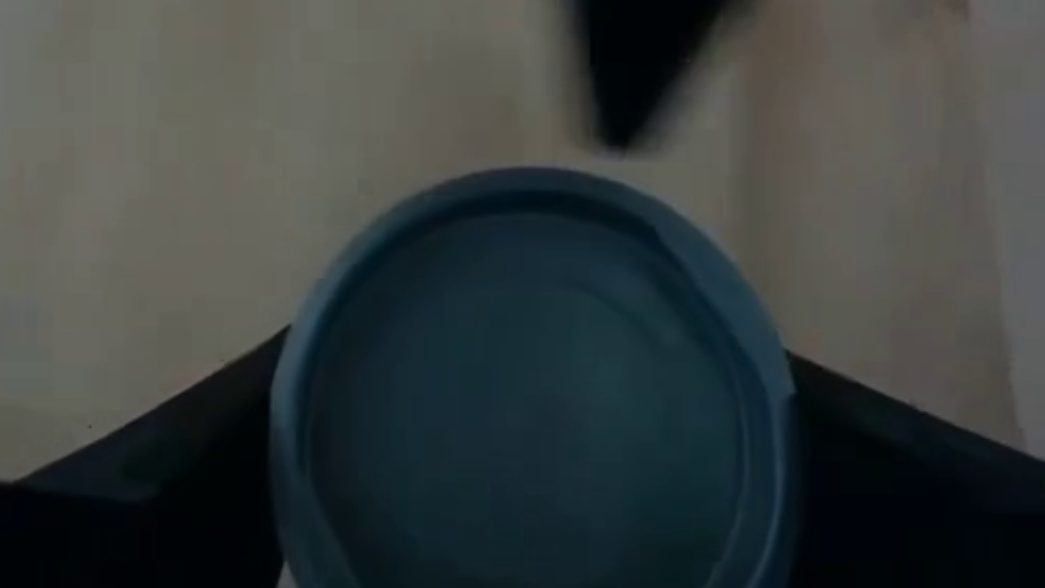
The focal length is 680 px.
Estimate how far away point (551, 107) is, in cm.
13.0
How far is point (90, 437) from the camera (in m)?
0.110
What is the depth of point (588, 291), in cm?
8.7
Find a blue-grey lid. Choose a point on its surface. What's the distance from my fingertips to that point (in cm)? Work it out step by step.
Where the fingertips would meet: pixel (524, 361), depth ≈ 11.0 cm
Blue-grey lid: pixel (532, 391), depth ≈ 8.5 cm
Forward = object depth - fingertip depth = 8.5 - 11.0 = -2.5 cm
Right of the fingertips ≈ -0.1 cm
Down from the fingertips ≈ 0.0 cm
Straight-line distance = √(forward² + right² + down²) = √((-2.5)² + (-0.1)² + 0.0²) = 2.5 cm
